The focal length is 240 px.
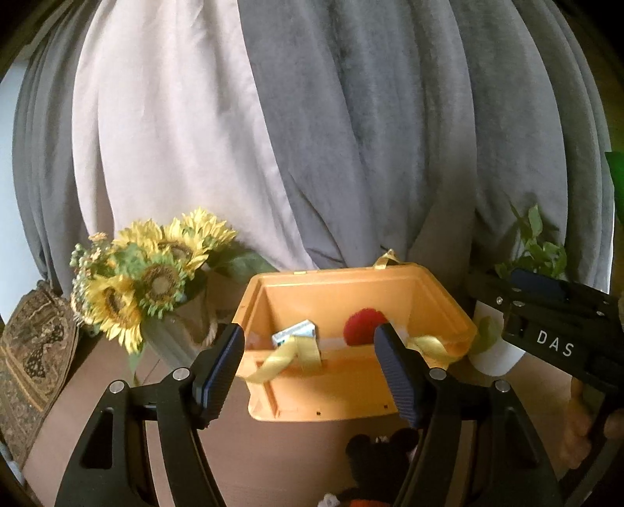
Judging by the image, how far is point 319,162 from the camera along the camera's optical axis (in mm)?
325

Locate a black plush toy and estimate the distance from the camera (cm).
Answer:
(382, 464), 17.8 cm

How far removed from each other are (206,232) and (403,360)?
0.990 feet

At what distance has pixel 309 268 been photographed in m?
0.466

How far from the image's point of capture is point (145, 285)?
22.0 cm

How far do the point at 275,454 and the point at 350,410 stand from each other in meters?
0.118

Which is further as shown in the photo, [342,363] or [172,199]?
[172,199]

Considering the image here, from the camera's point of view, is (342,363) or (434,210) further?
(434,210)

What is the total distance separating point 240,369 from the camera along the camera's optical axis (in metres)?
0.234

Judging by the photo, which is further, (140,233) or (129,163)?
(129,163)

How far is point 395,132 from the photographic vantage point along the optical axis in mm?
302

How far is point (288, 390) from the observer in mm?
264

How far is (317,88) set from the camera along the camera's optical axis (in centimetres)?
26.3

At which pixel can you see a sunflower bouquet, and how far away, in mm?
(148, 273), 226 mm

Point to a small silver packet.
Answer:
(295, 332)

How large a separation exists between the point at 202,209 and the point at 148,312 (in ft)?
0.764

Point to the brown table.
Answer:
[273,449]

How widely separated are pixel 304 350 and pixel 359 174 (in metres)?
0.248

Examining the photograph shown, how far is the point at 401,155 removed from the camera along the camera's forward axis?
0.324 metres

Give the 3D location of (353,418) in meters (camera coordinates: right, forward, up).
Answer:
(0.061, 0.277, -0.211)

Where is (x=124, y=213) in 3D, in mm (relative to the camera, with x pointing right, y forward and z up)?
(-354, 353, 99)
